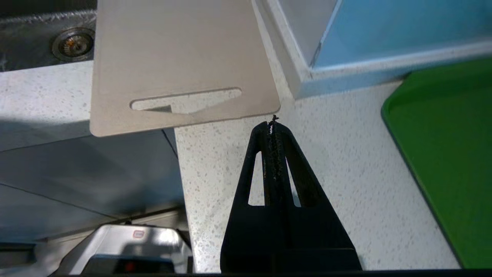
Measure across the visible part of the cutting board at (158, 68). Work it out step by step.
Physical size ≈ 25.4 cm
Opposite edges: (94, 68), (270, 68)
Size in the image = 270 - 94 = 176 px
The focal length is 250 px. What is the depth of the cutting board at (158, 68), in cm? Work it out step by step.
Depth = focal length * physical size / size in the image = 250 * 25.4 / 176 = 36.1 cm
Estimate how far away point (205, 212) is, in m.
0.28
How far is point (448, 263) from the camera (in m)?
0.28
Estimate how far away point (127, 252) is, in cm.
81.7
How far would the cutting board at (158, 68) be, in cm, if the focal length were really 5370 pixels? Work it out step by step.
Depth = focal length * physical size / size in the image = 5370 * 25.4 / 176 = 775.0 cm
